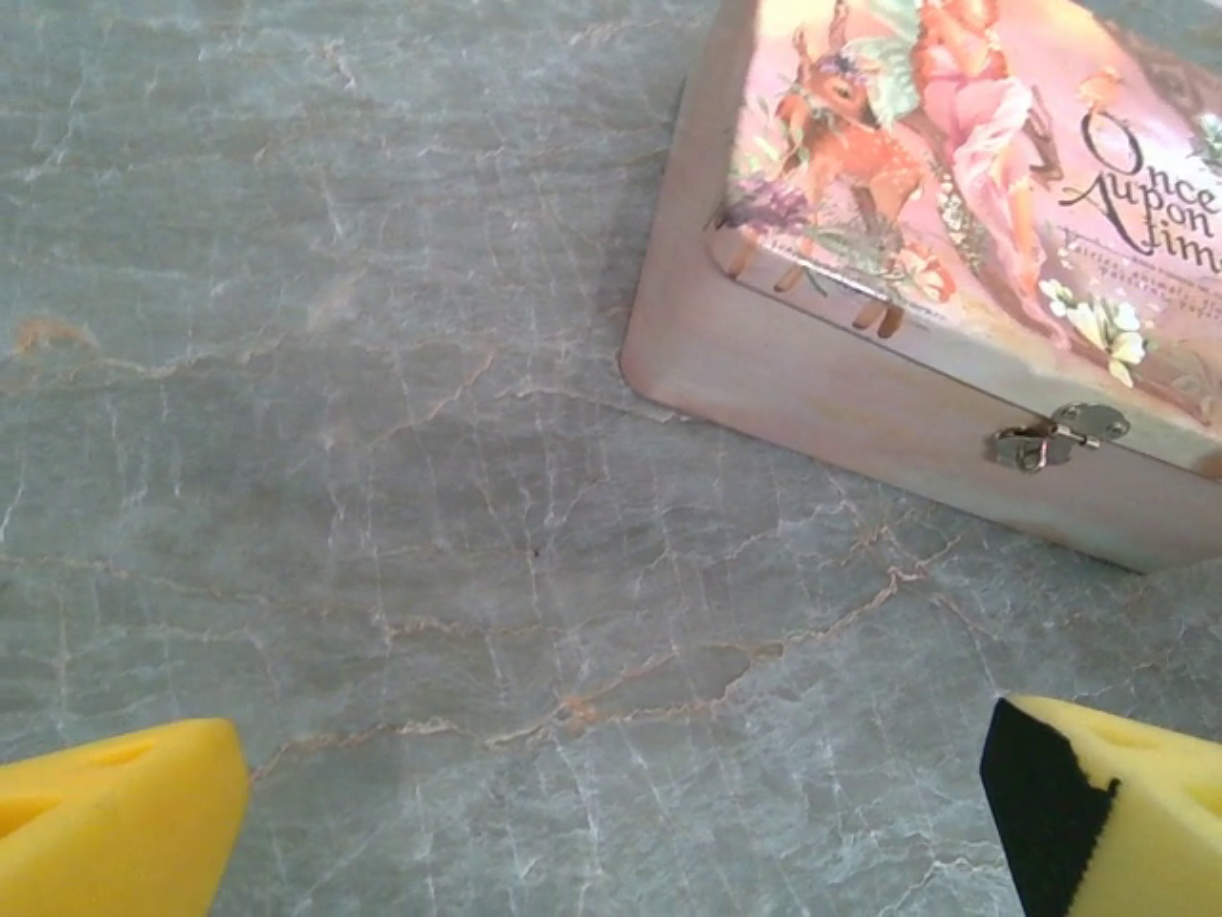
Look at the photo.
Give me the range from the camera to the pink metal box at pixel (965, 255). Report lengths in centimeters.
20.5 cm

